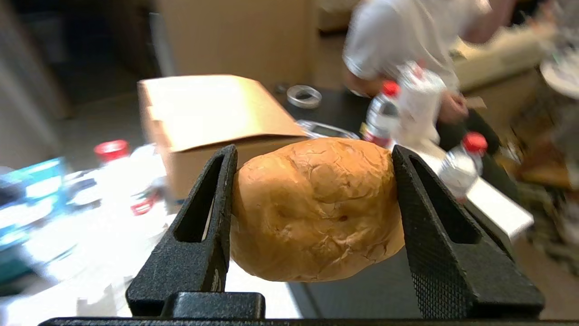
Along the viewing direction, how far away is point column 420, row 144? 722 millimetres.
